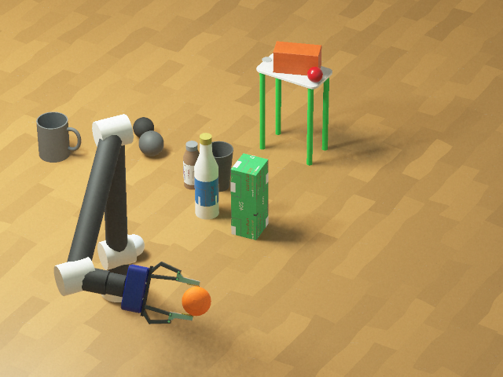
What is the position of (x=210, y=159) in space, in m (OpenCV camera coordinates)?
(-0.102, -0.073, 4.777)

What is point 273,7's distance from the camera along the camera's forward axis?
5731mm

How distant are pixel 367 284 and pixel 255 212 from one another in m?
0.33

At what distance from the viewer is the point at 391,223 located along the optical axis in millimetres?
4848

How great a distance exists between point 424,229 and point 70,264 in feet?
3.57

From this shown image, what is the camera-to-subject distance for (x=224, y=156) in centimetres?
489.1

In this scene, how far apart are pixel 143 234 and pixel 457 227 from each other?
0.78 meters

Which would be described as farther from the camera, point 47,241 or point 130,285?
point 47,241

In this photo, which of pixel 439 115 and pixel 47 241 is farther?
pixel 439 115

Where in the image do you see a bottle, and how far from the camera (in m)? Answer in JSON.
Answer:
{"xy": [190, 163], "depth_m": 4.923}

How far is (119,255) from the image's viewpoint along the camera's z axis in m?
4.52

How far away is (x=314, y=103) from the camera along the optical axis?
5.30 meters

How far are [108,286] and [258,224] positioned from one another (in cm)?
76.2

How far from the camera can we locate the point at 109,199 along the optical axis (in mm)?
4433

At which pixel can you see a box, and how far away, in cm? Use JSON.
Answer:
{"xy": [249, 196], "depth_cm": 472.3}

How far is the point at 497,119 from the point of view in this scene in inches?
206.00

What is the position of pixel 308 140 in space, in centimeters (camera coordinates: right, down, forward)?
(14.7, -12.5, 501.3)

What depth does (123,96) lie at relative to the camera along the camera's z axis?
17.502 feet

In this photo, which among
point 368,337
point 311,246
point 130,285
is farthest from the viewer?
point 311,246
